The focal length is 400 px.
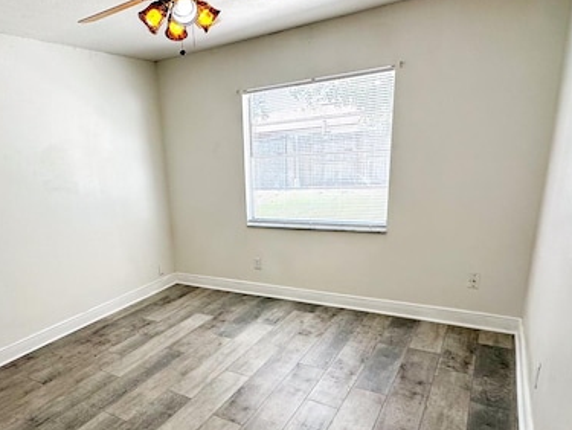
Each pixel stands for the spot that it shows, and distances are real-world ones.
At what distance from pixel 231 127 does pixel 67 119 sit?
145 cm

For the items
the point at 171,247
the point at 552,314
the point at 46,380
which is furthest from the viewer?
the point at 171,247

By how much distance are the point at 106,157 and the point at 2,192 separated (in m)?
1.04

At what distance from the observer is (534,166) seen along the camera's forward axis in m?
3.03

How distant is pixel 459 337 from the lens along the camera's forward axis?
10.2 feet

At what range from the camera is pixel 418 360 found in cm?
277

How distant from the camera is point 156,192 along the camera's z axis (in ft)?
13.5

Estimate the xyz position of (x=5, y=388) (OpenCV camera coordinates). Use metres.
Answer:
(-1.86, 1.14, 2.23)

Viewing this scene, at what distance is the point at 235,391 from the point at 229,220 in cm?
203

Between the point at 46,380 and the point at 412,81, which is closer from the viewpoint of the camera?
the point at 46,380

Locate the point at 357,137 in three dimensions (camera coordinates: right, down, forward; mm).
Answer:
(523, -583, 3487)

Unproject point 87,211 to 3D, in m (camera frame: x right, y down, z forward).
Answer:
(-1.75, -0.04, 3.29)

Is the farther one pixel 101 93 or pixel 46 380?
pixel 101 93

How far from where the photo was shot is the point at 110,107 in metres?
3.55

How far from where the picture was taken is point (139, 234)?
12.8 feet

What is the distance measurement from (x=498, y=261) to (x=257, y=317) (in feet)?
6.03

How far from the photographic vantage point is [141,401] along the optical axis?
85.0 inches

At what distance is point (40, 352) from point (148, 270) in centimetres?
145

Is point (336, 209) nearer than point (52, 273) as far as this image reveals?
No

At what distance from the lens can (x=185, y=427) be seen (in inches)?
77.0

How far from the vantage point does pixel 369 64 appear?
3.34 m

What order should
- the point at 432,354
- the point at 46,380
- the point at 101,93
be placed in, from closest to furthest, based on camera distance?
the point at 46,380, the point at 432,354, the point at 101,93

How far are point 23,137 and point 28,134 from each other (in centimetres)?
5
